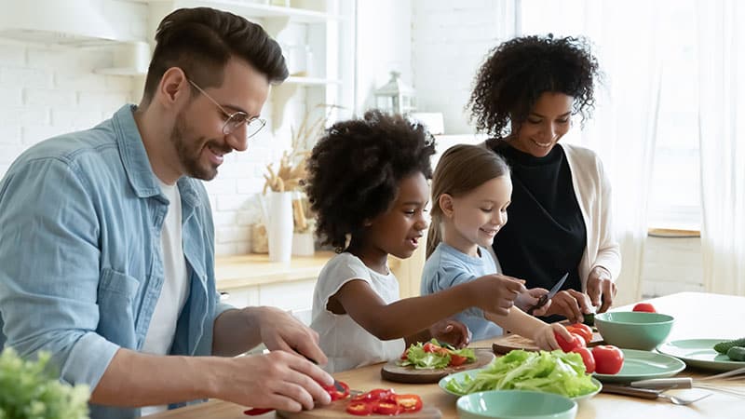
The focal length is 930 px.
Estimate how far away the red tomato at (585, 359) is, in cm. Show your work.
Edge pixels: (577, 347), (594, 372)
Actual size ~ 5.8 cm
Apparent size = sqrt((594 - 577)**2 + (372 - 347)**2) = 30 px
Distance = focal length * actual size / apparent size = 930 * 5.8 / 30 = 179.8 cm
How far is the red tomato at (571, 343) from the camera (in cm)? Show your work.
Edge pixels: (557, 343), (585, 342)
Actual size ~ 5.9 cm
Apparent size = sqrt((585 - 557)**2 + (343 - 342)**2) = 28 px
Distance = focal length * actual size / apparent size = 930 * 5.9 / 28 = 196.0 cm
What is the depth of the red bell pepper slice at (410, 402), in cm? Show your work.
Edge pixels: (395, 403), (423, 403)
Actual size ~ 4.4 cm
Apparent size = 423 - 395 = 28 px
Distance = focal length * actual size / apparent size = 930 * 4.4 / 28 = 146.1 cm
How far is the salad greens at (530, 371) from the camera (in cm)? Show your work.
Edge pixels: (440, 381), (601, 385)
Actual size ~ 27.6 cm
Apparent size = sqrt((601 - 440)**2 + (385 - 381)**2) = 161 px
Distance = focal length * actual size / apparent size = 930 * 27.6 / 161 = 159.4 cm
